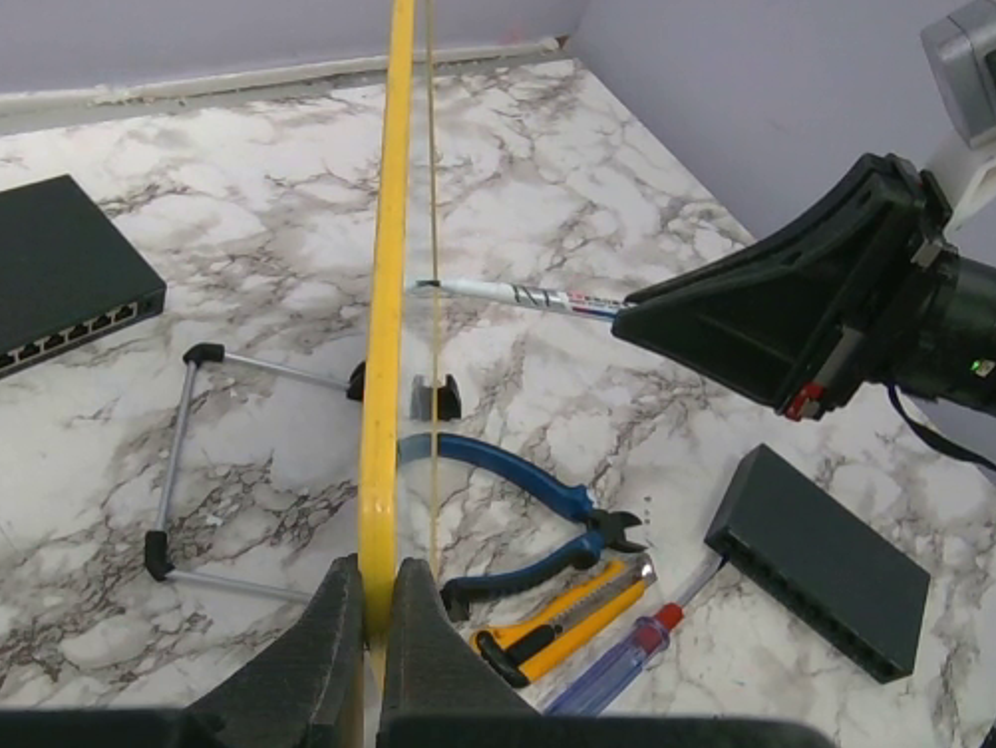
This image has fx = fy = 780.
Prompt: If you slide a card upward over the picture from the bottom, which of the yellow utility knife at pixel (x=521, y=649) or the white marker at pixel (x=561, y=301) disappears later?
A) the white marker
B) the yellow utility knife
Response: A

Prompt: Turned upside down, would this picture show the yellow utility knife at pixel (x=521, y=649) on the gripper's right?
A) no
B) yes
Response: A

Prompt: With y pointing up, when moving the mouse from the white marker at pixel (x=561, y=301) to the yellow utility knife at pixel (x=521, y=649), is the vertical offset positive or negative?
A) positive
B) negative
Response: B

